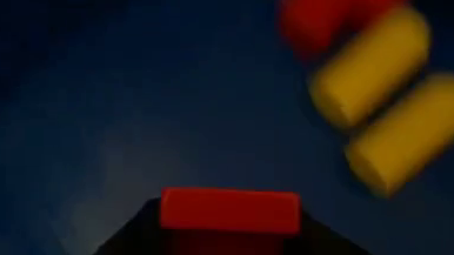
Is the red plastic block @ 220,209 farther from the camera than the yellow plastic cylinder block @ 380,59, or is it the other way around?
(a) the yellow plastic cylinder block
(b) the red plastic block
a
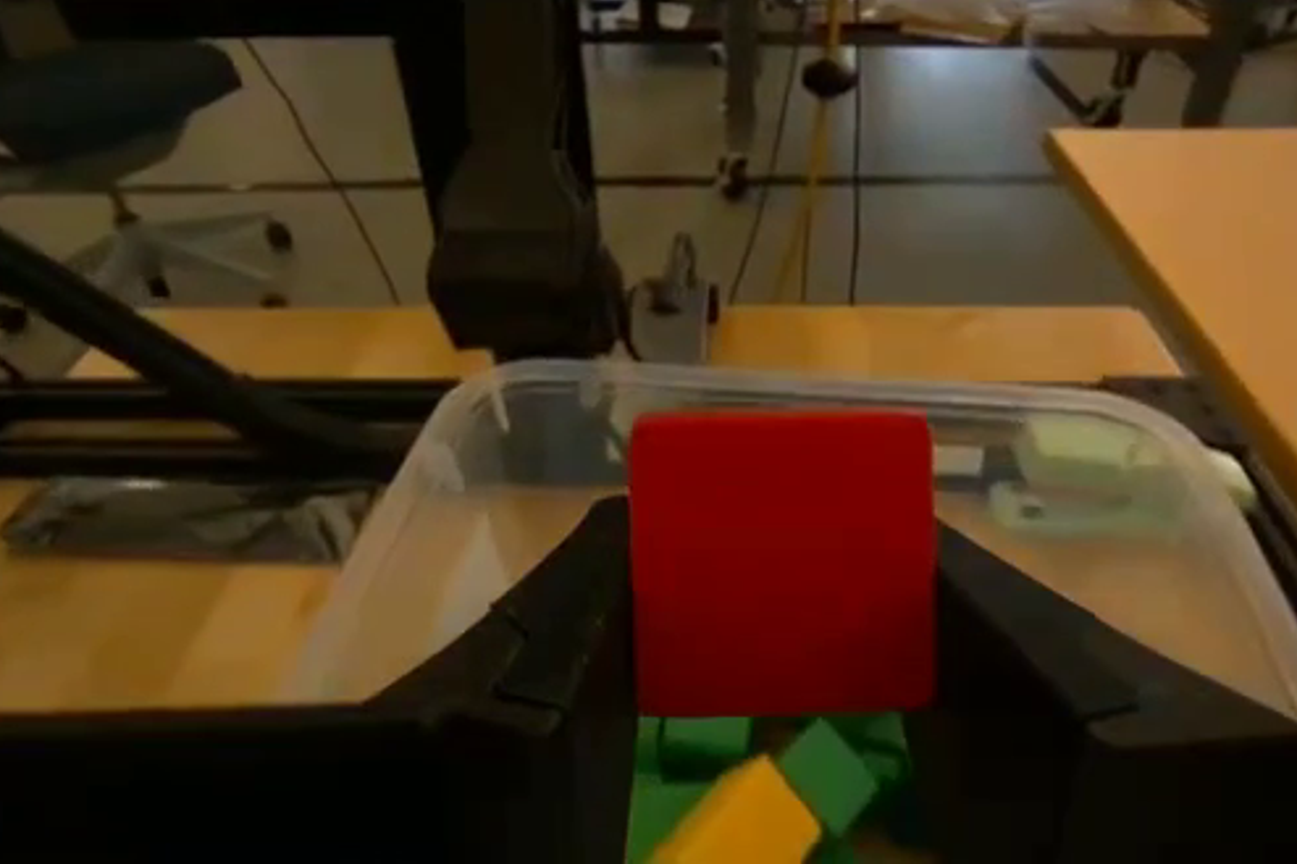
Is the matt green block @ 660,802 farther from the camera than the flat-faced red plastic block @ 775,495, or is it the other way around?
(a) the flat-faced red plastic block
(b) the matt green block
b
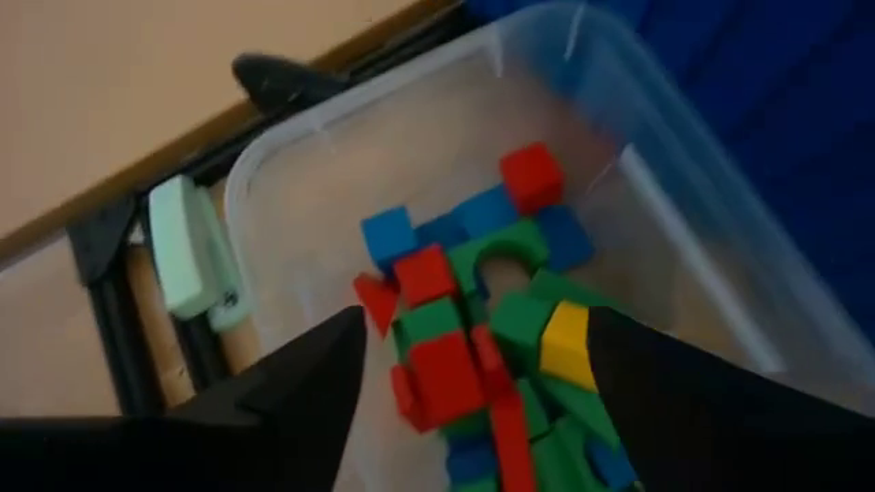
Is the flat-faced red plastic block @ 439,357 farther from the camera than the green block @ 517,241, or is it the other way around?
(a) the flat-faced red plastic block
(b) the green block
b
